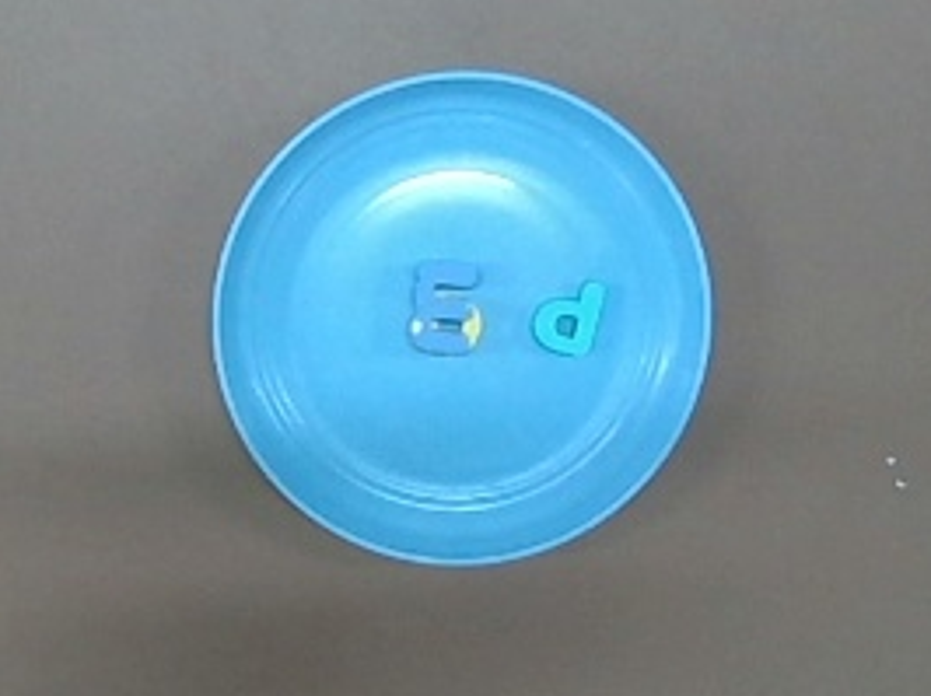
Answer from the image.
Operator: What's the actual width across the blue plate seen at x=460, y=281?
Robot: About 7.7 in.
